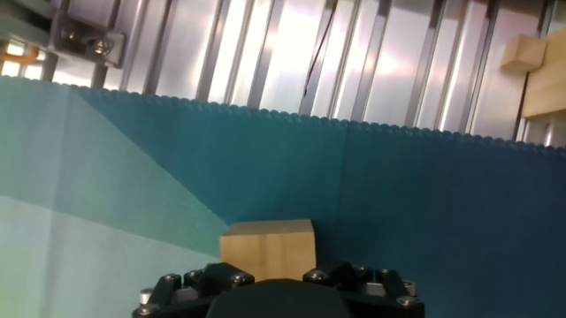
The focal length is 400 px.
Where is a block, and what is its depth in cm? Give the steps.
Location: (266, 246)
Opposite edges: (221, 252), (315, 249)
Size in the image = sqrt((315 - 221)**2 + (252 - 249)**2) = 94 px
Physical size ~ 5.7 cm
Depth = focal length * physical size / size in the image = 400 * 5.7 / 94 = 24.3 cm
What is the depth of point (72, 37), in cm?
28.4
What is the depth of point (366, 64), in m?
0.306
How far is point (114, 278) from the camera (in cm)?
30.2
